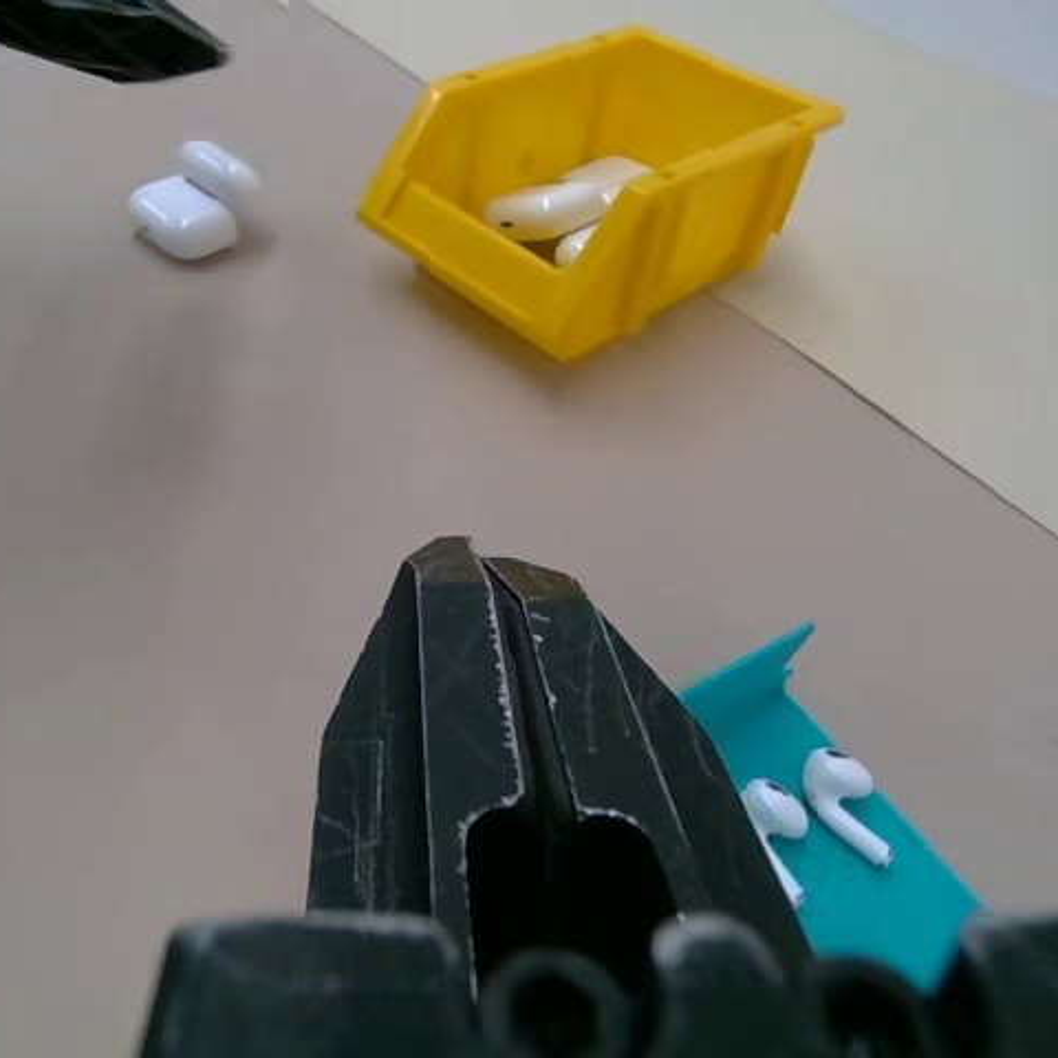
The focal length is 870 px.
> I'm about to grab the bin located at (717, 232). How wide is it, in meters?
0.154 meters
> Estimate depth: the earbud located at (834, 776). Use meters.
0.218 meters
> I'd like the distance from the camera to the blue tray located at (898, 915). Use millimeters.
206 millimeters
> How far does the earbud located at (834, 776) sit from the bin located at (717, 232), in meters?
0.222 meters
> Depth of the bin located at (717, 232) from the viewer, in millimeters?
346 millimeters
